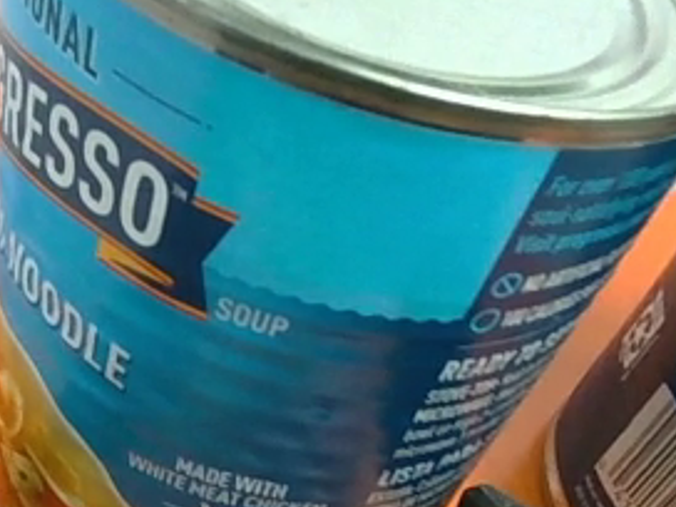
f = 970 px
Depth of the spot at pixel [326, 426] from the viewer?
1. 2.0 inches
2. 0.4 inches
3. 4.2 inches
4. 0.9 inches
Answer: 3
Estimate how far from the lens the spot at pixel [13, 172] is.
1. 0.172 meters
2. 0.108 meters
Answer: 2
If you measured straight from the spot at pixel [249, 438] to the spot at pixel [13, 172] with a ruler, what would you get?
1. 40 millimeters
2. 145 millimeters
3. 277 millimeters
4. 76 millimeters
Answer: 1
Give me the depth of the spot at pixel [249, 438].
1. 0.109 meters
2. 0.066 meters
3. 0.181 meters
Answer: 1
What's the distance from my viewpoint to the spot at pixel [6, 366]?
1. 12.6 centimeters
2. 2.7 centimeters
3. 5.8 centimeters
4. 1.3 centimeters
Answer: 1
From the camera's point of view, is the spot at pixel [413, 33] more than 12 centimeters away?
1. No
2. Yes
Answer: 1
